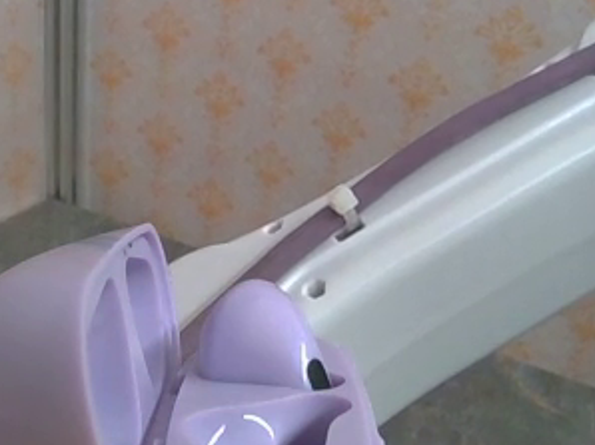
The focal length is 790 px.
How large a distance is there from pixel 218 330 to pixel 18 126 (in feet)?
2.843

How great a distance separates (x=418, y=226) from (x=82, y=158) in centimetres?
80.5

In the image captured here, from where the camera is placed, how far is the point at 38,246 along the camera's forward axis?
824mm

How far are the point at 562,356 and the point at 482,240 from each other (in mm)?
642

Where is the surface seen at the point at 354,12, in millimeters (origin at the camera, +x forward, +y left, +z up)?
(754, -54, 201)

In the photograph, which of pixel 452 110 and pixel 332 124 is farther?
pixel 332 124

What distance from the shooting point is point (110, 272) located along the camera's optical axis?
0.075 meters

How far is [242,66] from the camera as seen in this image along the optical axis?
82.2 centimetres

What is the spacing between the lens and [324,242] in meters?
0.206

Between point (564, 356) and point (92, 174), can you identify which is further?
point (92, 174)

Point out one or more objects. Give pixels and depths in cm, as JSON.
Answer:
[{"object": "seated earbud", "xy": [252, 338], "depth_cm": 8.2}, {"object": "lid", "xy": [66, 368], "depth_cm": 6.3}]

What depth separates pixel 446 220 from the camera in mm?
199

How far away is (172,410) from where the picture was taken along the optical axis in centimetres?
7.4

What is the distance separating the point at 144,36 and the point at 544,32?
1.374 ft

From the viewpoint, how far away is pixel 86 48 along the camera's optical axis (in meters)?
0.891

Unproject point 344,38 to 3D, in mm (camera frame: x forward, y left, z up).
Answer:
(767, -45, 179)

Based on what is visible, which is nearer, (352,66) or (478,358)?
(478,358)

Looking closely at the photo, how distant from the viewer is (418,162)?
21.5 cm
